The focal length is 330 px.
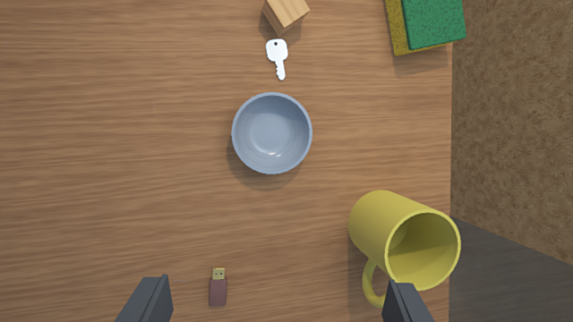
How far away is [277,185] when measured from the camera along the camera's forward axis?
34.7 centimetres

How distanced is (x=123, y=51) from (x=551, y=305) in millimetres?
1627

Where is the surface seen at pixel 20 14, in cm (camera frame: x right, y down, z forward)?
(-23.1, -12.7, 28.4)

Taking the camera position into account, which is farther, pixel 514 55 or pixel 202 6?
pixel 514 55

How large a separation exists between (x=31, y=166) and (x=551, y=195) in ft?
2.542

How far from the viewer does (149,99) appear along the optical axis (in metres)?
0.313

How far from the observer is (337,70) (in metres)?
0.346

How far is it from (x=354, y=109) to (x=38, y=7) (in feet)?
1.013

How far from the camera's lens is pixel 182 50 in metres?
0.313

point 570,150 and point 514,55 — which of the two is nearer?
point 570,150

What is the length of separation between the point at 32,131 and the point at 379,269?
38.3 centimetres

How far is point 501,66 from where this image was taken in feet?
2.219

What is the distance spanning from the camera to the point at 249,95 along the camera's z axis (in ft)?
1.085

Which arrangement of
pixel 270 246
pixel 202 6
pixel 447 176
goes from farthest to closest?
pixel 447 176 > pixel 270 246 > pixel 202 6

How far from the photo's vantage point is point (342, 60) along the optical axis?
1.135 ft

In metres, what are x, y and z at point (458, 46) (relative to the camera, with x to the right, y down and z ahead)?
(0.417, -0.276, 0.791)

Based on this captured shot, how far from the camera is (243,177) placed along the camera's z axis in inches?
13.36
